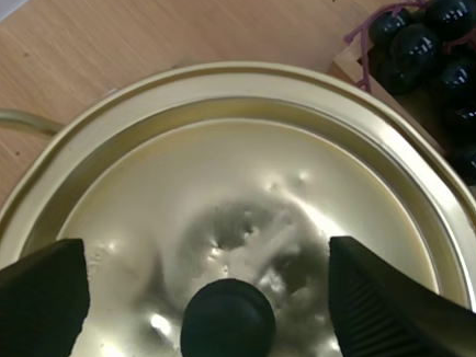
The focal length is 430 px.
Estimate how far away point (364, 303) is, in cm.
8.8
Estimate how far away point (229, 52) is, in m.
0.23
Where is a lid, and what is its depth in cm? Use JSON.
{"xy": [206, 173], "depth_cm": 14.6}
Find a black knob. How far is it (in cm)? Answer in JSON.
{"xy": [228, 329], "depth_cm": 10.7}
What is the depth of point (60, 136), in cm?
14.5
